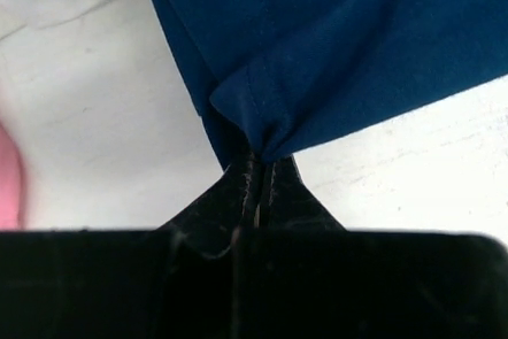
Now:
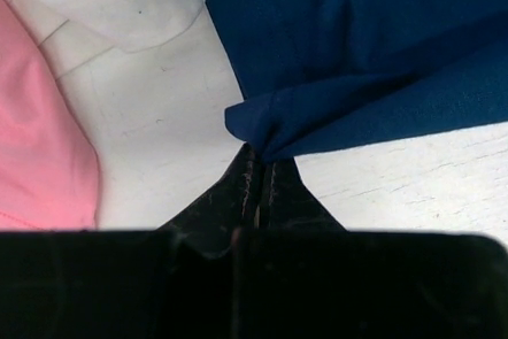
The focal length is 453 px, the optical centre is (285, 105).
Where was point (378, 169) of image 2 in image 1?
[334, 160]
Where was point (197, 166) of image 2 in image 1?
[132, 160]
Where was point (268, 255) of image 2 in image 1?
on the gripper
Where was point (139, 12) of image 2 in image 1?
out of view
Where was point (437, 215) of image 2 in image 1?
[399, 208]
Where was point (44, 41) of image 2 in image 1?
out of view
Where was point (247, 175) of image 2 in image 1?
on the gripper
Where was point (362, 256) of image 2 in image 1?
on the gripper
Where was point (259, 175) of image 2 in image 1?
on the gripper
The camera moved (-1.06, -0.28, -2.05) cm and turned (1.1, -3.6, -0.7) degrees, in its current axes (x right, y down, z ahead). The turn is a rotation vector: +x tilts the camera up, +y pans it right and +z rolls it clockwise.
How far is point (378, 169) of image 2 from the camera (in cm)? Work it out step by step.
In image 1: (334, 160)
Lens distortion: small
Corrected for the turn = (334, 160) rotated by (-1.1, 3.6, 0.7) degrees = (362, 170)
Shift in x = 362 − 378 = -16 px
Pixels from centre = 362 − 285 = 77 px
Depth = (focal length × move right − pixels from centre × move ahead) ÷ shift = (453 × (-1.06) − 77 × (-2.05)) ÷ (-16) = (-480.18 − (-157.85)) ÷ (-16) = -322.33 ÷ (-16) = 20.1 cm
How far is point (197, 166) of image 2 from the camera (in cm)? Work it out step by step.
In image 1: (132, 160)
Lens distortion: small
Corrected for the turn = (132, 160) rotated by (-1.1, 3.6, 0.7) degrees = (162, 166)
Shift in x = 162 − 197 = -35 px
Pixels from centre = 162 − 285 = -123 px
Depth = (focal length × move right − pixels from centre × move ahead) ÷ shift = (453 × (-1.06) − (-123) × (-2.05)) ÷ (-35) = (-480.18 − 252.15) ÷ (-35) = -732.33 ÷ (-35) = 20.9 cm
